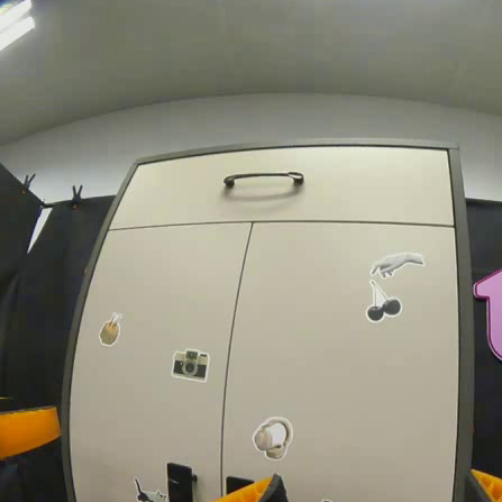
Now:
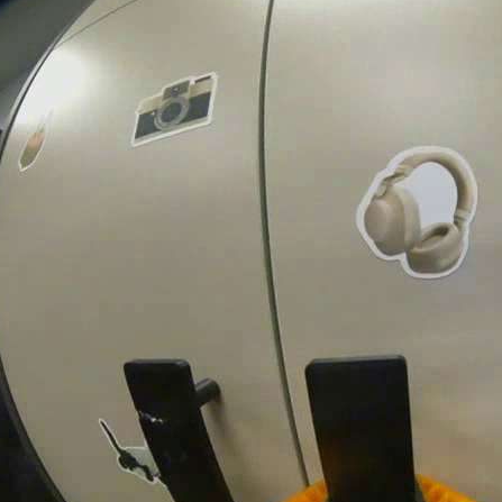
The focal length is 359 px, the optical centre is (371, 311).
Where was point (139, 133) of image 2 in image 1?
[175, 370]
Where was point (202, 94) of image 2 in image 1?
[203, 365]
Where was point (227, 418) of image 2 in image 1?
[198, 487]
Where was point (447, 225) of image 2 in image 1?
[280, 445]
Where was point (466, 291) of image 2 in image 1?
[283, 465]
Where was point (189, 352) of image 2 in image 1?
[189, 464]
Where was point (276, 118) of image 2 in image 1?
[231, 391]
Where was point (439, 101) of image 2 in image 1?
[287, 396]
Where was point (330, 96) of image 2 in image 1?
[250, 386]
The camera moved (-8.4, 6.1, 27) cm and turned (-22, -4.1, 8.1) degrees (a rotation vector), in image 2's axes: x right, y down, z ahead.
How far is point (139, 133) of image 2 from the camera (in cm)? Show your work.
In image 1: (175, 370)
Lens distortion: too large to triangulate
Depth ≈ 12.9 cm
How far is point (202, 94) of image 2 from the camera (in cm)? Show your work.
In image 1: (203, 365)
Lens distortion: too large to triangulate
Depth ≈ 12.5 cm
